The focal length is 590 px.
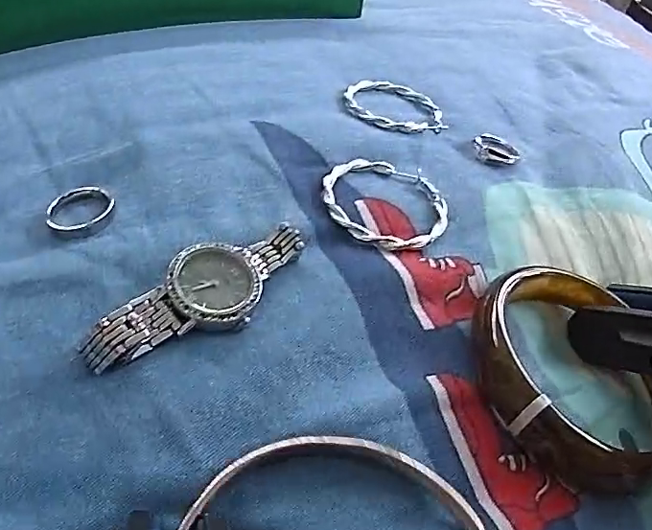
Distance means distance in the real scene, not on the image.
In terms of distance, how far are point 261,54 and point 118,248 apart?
133 mm

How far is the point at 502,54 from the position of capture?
30.5 cm

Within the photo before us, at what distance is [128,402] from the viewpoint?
4.82 inches

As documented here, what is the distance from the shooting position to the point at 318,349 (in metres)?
0.14

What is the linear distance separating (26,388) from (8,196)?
0.236 ft

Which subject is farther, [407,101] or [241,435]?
[407,101]

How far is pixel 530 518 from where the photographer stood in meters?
0.12

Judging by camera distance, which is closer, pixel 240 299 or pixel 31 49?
pixel 240 299

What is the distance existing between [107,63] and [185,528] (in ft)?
0.64

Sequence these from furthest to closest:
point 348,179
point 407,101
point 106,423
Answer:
point 407,101 → point 348,179 → point 106,423

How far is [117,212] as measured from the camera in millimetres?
162

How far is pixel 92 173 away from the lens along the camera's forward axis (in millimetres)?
173

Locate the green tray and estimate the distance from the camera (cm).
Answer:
(68, 10), 23.8 cm

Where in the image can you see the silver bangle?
(356,451)

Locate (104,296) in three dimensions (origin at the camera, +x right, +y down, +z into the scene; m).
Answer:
(-0.055, 0.007, 0.140)

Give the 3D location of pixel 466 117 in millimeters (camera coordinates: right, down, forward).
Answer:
(60, -62, 237)

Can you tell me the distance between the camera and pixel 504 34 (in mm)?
335

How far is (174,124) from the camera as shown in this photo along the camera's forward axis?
196 millimetres

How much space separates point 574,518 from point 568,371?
0.04 meters
